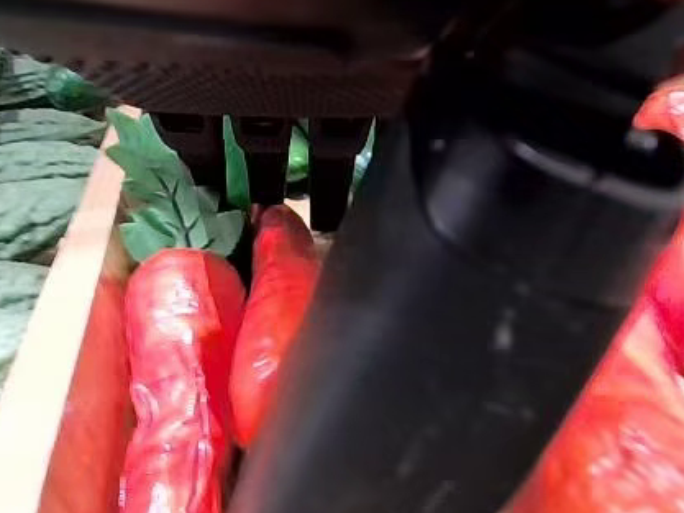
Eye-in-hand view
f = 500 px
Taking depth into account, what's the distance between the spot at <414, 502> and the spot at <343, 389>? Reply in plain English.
It's about 17 millimeters.
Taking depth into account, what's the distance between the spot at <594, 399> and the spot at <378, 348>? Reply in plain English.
It's about 43 millimeters.
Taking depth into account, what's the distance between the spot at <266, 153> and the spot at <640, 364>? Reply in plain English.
It's about 93 millimeters.
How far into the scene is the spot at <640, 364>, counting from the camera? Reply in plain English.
Maybe 87 millimeters.
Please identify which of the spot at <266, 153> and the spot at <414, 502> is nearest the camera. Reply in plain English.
I'd say the spot at <414, 502>.
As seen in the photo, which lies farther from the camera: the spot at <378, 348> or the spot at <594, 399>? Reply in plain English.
It's the spot at <594, 399>.
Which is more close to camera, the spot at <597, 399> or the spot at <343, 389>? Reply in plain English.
The spot at <343, 389> is closer.
